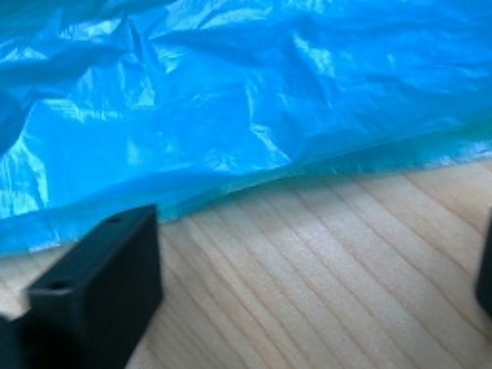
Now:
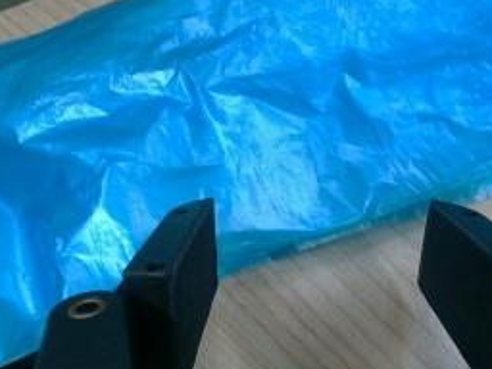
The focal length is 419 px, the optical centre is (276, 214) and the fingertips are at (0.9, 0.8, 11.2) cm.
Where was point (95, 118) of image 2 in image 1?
[35, 60]
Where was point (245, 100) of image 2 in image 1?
[187, 52]
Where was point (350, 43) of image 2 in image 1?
[306, 6]
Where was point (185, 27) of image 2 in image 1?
out of view
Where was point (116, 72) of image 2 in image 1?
[63, 20]
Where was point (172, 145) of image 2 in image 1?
[105, 88]
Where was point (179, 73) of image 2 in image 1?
[125, 25]
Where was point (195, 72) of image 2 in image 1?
[141, 24]
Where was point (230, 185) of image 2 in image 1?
[160, 129]
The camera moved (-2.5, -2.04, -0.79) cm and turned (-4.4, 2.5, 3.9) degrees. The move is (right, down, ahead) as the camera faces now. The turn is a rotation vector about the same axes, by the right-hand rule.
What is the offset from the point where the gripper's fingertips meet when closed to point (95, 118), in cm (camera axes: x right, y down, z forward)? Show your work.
In image 1: (35, 60)
Lens distortion: small
Without the rotation = (35, 60) rotated by (4.4, -2.5, -3.9) degrees = (-10, 36)
Parallax in x = -10 - 95 = -105 px
Pixels from centre = -10 - 276 = -286 px
Depth = (focal length * move right - pixels from centre * move ahead) / parallax = (419 * (-2.5) - (-286) * (-0.79)) / (-105) = (-1047.5 - 225.94) / (-105) = -1273.44 / (-105) = 12.1 cm
Right of the camera = (x - centre x) * depth / focal length = (95 - 276) * 12.1 / 419 = -5.2 cm
Down from the camera = (y - centre y) * depth / focal length = (118 - 214) * 12.1 / 419 = -2.8 cm
Offset = (right, down, depth) - fingertips = (-5.2, -2.8, 12.1) - (0.9, 0.8, 11.2) = (-6.1, -3.6, 0.9) cm
Between the fingers? no
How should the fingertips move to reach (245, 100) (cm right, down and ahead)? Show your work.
In image 1: (187, 52)
Lens distortion: small
Without the rotation = (187, 52) rotated by (4.4, -2.5, -3.9) degrees = (152, 19)
Parallax in x = 152 - 245 = -93 px
Pixels from centre = 152 - 276 = -124 px
Depth = (focal length * move right - pixels from centre * move ahead) / parallax = (419 * (-2.5) - (-124) * (-0.79)) / (-93) = (-1047.5 - 97.96) / (-93) = -1145.46 / (-93) = 12.3 cm
Right of the camera = (x - centre x) * depth / focal length = (245 - 276) * 12.3 / 419 = -0.9 cm
Down from the camera = (y - centre y) * depth / focal length = (100 - 214) * 12.3 / 419 = -3.3 cm
Offset = (right, down, depth) - fingertips = (-0.9, -3.3, 12.3) - (0.9, 0.8, 11.2) = (-1.8, -4.1, 1.1) cm
Between the fingers? no
